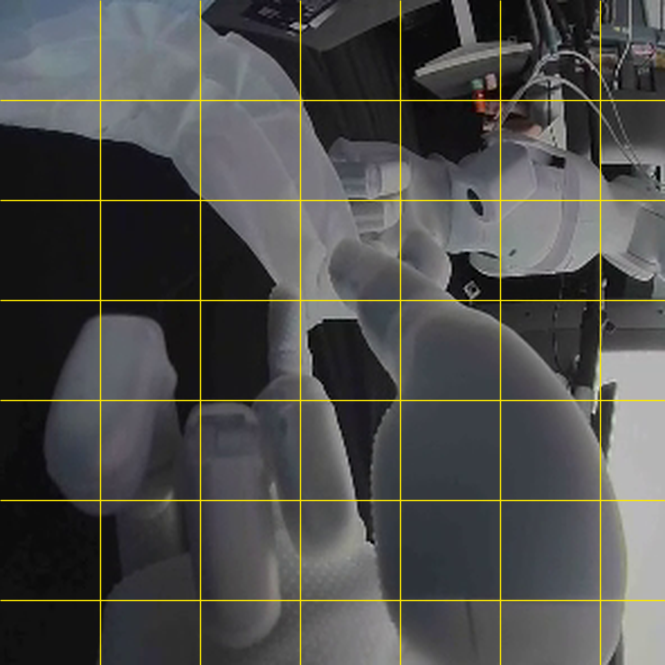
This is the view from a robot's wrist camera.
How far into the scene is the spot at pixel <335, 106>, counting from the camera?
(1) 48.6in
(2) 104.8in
1
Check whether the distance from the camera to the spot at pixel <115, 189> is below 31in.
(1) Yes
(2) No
1
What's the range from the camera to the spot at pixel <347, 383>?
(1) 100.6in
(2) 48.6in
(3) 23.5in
2
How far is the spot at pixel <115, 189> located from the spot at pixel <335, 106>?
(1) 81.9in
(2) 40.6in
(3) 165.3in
2
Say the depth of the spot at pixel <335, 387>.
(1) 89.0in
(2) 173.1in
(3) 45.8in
3
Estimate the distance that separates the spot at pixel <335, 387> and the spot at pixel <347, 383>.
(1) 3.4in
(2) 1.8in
1
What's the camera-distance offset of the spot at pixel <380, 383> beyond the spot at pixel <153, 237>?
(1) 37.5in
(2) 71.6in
1
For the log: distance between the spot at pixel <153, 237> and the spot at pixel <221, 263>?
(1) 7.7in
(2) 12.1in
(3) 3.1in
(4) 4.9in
1
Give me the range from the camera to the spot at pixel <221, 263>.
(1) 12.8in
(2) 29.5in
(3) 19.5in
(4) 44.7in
2
